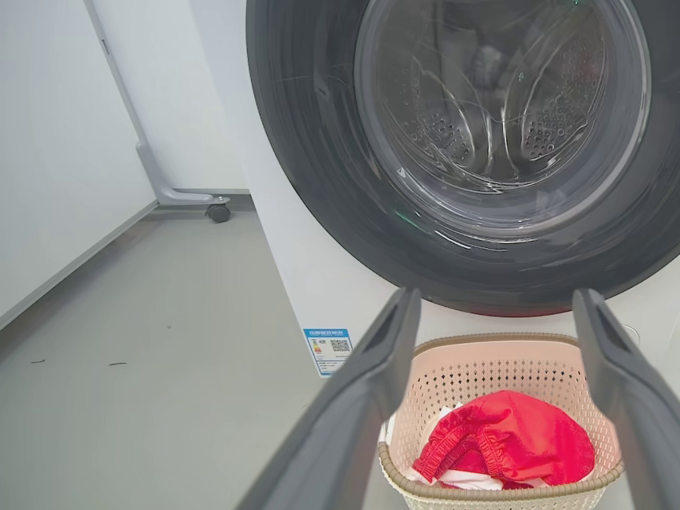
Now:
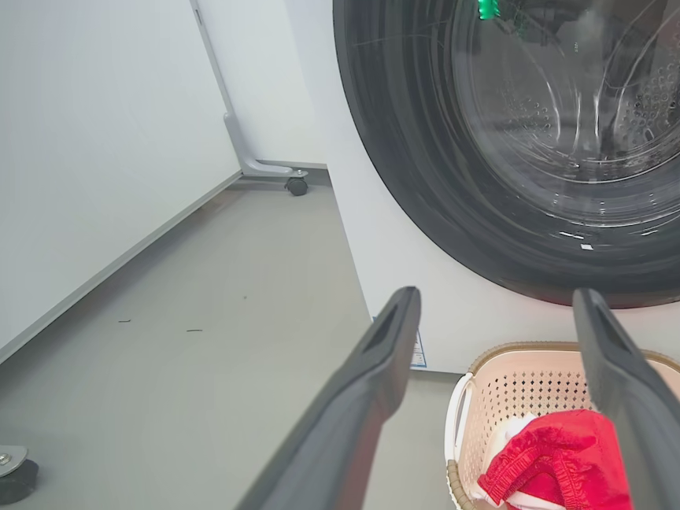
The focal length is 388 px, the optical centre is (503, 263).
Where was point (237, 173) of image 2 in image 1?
[152, 203]
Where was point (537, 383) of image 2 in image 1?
[468, 380]
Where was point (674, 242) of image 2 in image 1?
[568, 242]
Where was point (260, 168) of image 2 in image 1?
[177, 197]
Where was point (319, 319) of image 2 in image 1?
[251, 344]
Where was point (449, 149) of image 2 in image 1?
[367, 173]
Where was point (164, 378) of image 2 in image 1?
[87, 419]
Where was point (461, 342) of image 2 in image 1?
hidden
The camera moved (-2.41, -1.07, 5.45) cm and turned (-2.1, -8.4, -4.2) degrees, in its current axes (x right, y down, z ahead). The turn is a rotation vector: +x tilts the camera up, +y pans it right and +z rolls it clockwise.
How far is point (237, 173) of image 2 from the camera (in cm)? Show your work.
Same point in image 1: (152, 203)
Lens distortion: too large to triangulate
Depth by eye ≈ 105.2 cm
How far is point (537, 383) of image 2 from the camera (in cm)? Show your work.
Same point in image 1: (468, 380)
Lens distortion: small
With the camera's turn undone = (468, 380) rotated by (2.1, 8.4, 4.2) degrees = (517, 363)
Shift in x = 517 - 537 = -20 px
Pixels from centre = 517 - 503 = 14 px
Depth = (focal length · move right - pixels from centre · move ahead) / shift = (388 · (-2.41) - 14 · 5.45) / (-20) = (-935.08 - 76.3) / (-20) = -1011.38 / (-20) = 50.6 cm
